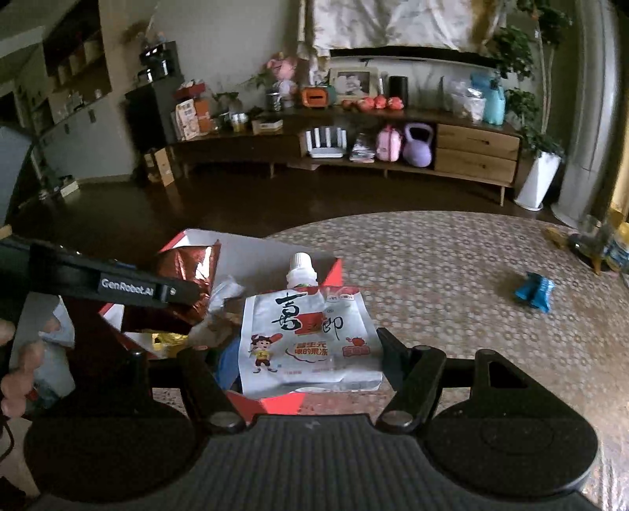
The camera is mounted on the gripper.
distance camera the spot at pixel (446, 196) 1.62 m.
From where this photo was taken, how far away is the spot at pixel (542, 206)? 1.45 m.
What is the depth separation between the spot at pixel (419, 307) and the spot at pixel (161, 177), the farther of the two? 1.79 m.
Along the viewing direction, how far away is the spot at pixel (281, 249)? 0.41 m.
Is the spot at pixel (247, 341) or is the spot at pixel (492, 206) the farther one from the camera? The spot at pixel (492, 206).
